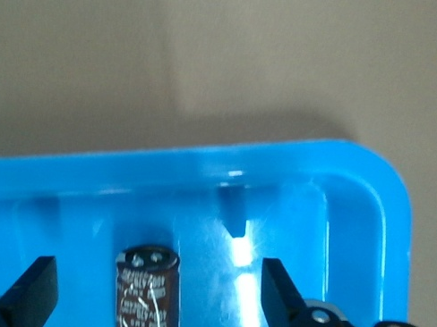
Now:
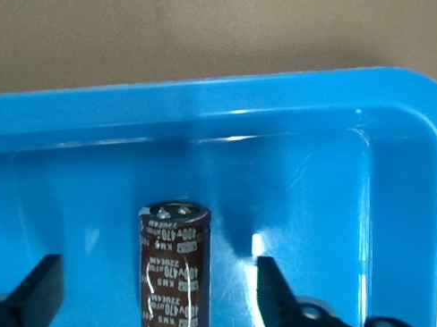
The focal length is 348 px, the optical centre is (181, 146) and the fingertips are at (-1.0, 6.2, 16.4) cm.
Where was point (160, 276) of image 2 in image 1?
[132, 317]
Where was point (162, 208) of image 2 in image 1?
[137, 254]
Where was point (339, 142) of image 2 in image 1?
[298, 196]
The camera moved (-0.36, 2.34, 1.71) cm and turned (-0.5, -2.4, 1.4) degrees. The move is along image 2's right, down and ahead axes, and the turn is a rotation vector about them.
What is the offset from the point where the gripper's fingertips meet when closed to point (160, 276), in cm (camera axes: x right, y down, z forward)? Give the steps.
In image 1: (132, 317)
Lens distortion: small
Without the rotation = (132, 317) rotated by (0.5, 2.4, -1.4) degrees = (151, 313)
Disparity in y = 313 - 276 = 37 px
Pixels from centre = 313 - 146 = 167 px
Depth = (focal length * move down - pixels from centre * move ahead) / disparity = (348 * 2.34 - 167 * 1.71) / 37 = (814.32 - 285.57) / 37 = 528.75 / 37 = 14.3 cm
Right of the camera = (x - centre x) * depth / focal length = (160 - 181) * 14.3 / 348 = -0.9 cm
Down from the camera = (y - centre y) * depth / focal length = (276 - 146) * 14.3 / 348 = 5.3 cm
Offset = (right, down, depth) - fingertips = (-0.9, 5.3, 14.3) - (-1.0, 6.2, 16.4) = (0.1, -0.9, -2.1) cm
Is that point where the fingertips would close? maybe
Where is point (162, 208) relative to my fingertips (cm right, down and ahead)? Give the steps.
In image 1: (137, 254)
Lens distortion: small
Without the rotation = (137, 254) rotated by (0.5, 2.4, -1.4) degrees = (154, 251)
Disparity in y = 251 - 208 = 43 px
Pixels from centre = 251 - 146 = 105 px
Depth = (focal length * move down - pixels from centre * move ahead) / disparity = (348 * 2.34 - 105 * 1.71) / 43 = (814.32 - 179.55) / 43 = 634.77 / 43 = 14.8 cm
Right of the camera = (x - centre x) * depth / focal length = (162 - 181) * 14.8 / 348 = -0.8 cm
Down from the camera = (y - centre y) * depth / focal length = (208 - 146) * 14.8 / 348 = 2.6 cm
Offset = (right, down, depth) - fingertips = (-0.8, 2.6, 14.8) - (-1.0, 6.2, 16.4) = (0.2, -3.6, -1.6) cm
Is that point where the fingertips would close? no
